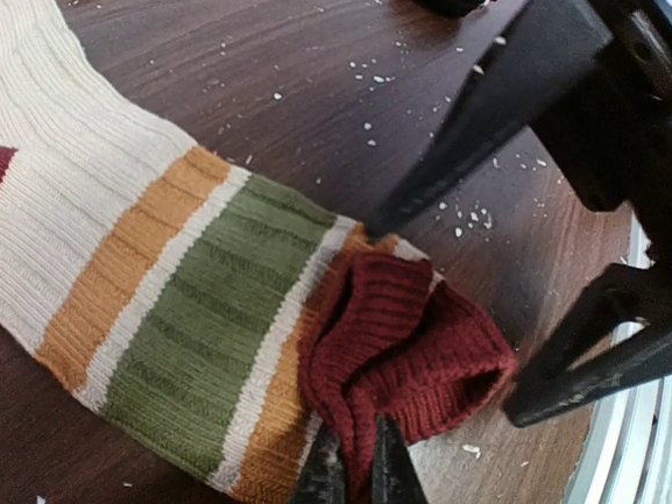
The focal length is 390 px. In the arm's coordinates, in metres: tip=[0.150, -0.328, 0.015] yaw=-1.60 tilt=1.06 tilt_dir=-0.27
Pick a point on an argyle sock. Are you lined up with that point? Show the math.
Argyle sock: pixel (404, 352)
Spot straight below the gripper: (357, 435)
Error right in the picture ≈ 0.007 m
Error up in the picture ≈ 0.021 m
Picture right, in the arm's axes = (cos(yaw), sin(yaw)) = (cos(-1.60), sin(-1.60)) = (-0.029, -1.000)
Picture up, in the arm's axes = (-sin(yaw), cos(yaw)) = (1.000, -0.029)
Move = error right · picture right + error up · picture up = 0.007 · (-0.029, -1.000) + 0.021 · (1.000, -0.029) = (0.021, -0.008) m
Goal = tip + move = (0.150, -0.328) + (0.021, -0.008) = (0.171, -0.336) m
Distance to move = √(0.021² + (-0.008)²) = 0.022 m
Lined up (within 0.02 m)? 0.022 ≥ 0.02, so no
